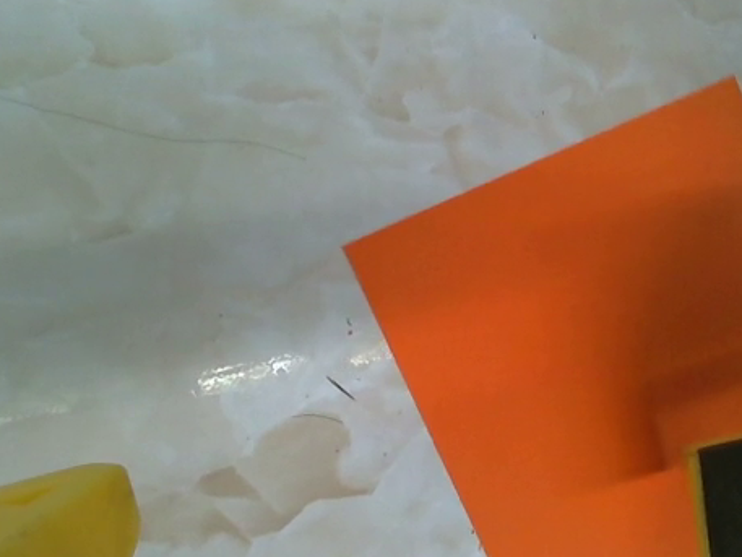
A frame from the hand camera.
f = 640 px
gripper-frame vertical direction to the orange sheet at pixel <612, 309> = down
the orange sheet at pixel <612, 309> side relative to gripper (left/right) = right
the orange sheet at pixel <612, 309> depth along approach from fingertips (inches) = 5.0
